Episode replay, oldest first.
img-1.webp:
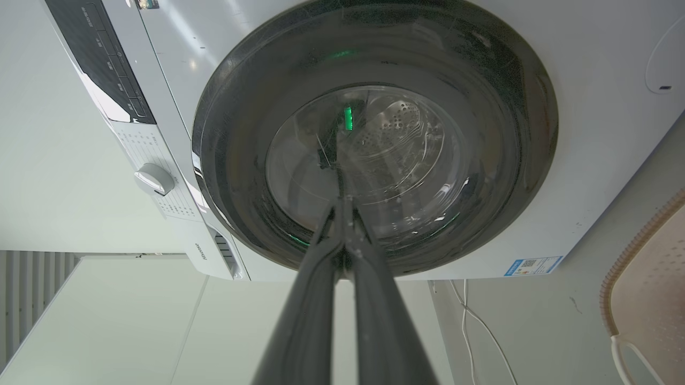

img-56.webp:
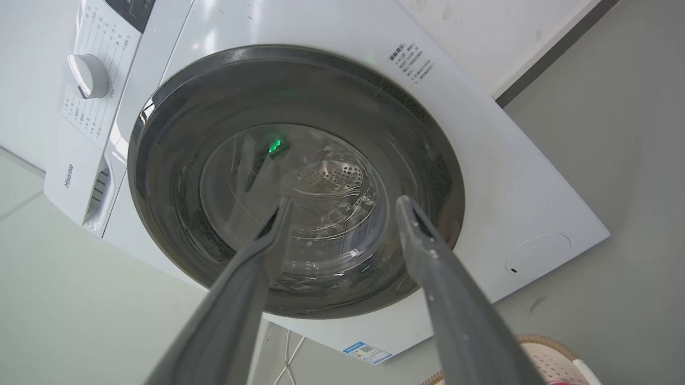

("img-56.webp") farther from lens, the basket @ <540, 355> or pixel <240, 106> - The basket @ <540, 355>.
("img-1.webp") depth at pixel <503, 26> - 267 mm.
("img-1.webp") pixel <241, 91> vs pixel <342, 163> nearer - Pixel <241, 91>.
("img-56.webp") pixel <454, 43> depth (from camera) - 801 mm.
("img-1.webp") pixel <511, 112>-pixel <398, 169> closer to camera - Pixel <511, 112>.
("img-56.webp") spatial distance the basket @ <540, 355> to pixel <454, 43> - 813 mm.
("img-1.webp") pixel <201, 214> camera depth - 487 mm.
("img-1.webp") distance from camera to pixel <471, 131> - 341 mm.
